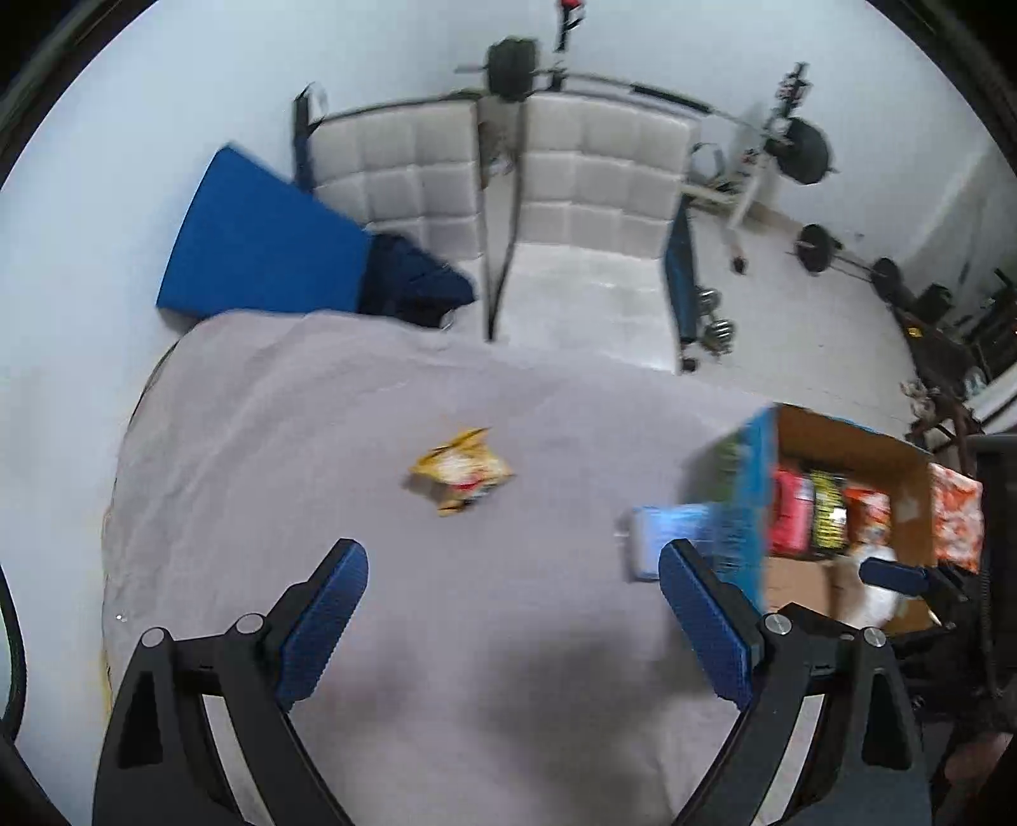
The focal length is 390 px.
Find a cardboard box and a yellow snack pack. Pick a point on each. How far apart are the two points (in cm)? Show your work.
Cardboard box: pixel (732, 474), depth ≈ 34.6 cm
Yellow snack pack: pixel (464, 466), depth ≈ 35.3 cm
Offset in the image plane ≈ 26.6 cm
Depth offset = 35.3 − 34.6 = 0.7 cm
Distance = √(offset in the image plane² + depth offset²) = √(26.6² + 0.7²) = 26.6 cm
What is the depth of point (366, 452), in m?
0.388
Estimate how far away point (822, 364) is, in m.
1.289
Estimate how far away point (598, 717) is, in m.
0.293
